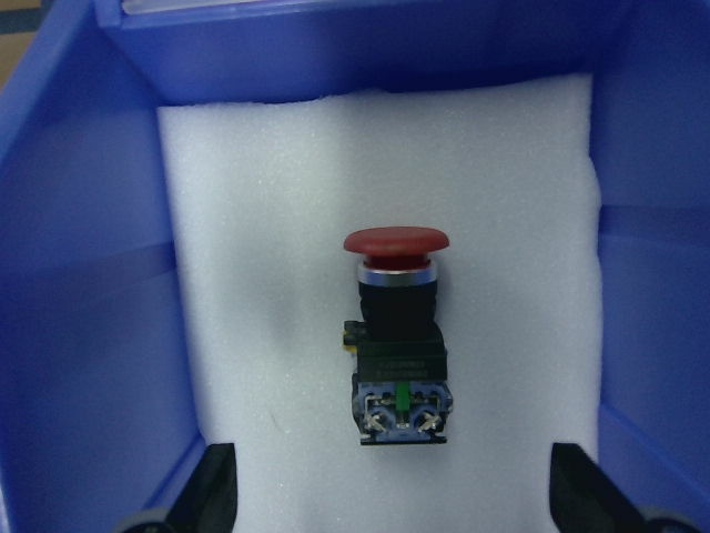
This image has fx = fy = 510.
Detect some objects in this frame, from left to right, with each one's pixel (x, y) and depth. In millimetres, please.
- blue plastic bin: [98, 424], 148 mm
- white foam sheet: [264, 198], 208 mm

